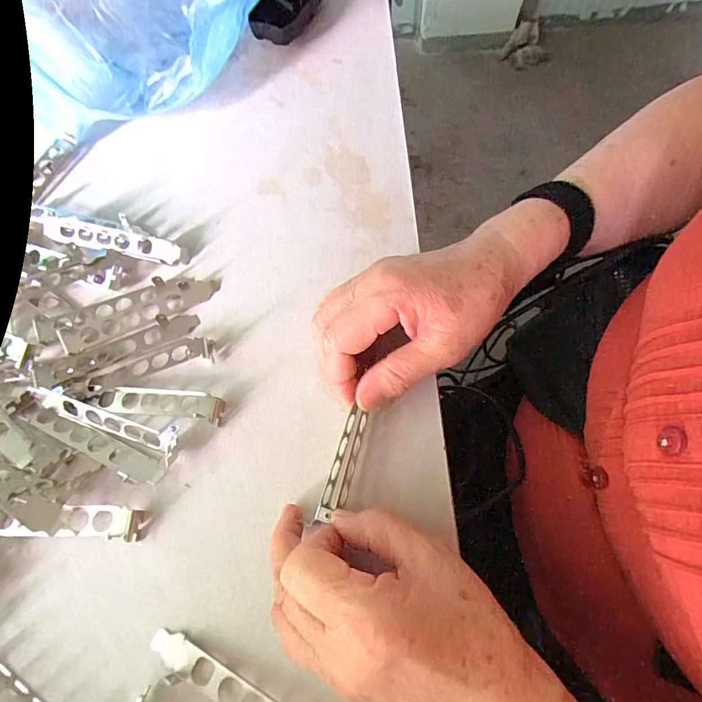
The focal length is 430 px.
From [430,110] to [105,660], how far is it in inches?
59.88

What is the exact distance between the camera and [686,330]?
0.194 metres

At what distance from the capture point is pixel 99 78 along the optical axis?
39.3cm

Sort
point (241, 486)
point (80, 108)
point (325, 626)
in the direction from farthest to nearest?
point (80, 108) → point (241, 486) → point (325, 626)

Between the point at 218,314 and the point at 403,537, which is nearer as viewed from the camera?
the point at 403,537

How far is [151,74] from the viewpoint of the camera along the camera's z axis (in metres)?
0.412

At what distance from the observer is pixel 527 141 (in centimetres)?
136.9

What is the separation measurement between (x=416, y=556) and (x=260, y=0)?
1.745ft

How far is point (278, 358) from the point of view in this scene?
0.317 m

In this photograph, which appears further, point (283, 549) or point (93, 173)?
point (93, 173)

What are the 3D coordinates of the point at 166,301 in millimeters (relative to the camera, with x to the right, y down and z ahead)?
(-146, -39, 336)

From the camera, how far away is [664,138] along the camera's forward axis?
0.922 ft

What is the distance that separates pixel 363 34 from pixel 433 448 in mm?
429

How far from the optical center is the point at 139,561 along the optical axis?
0.888 ft

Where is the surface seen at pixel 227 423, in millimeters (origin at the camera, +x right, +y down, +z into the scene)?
(-87, 52, 302)

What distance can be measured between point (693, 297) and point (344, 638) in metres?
0.219

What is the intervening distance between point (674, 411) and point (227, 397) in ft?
0.861

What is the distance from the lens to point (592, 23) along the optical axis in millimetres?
1325

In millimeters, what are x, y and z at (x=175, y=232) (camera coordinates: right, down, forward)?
(-151, -102, 366)

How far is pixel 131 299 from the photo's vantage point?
33.7 cm

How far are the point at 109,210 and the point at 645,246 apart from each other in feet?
1.430

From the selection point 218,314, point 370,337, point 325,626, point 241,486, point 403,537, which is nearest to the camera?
point 325,626

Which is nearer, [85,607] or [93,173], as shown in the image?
[85,607]
